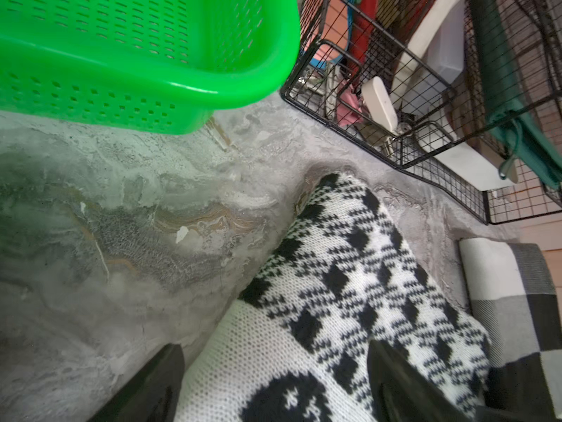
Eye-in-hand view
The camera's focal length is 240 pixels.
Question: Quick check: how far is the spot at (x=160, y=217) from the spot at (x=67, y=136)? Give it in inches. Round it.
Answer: About 3 inches.

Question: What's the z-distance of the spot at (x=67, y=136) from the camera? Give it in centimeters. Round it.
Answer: Approximately 15 centimeters.

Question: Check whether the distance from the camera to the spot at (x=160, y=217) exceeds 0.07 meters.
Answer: Yes

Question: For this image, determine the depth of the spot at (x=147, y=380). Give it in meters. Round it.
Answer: 0.07 meters or so.

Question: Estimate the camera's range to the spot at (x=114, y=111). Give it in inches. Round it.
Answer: The depth is 5 inches.

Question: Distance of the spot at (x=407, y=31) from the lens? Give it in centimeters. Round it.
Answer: It's 26 centimeters away.

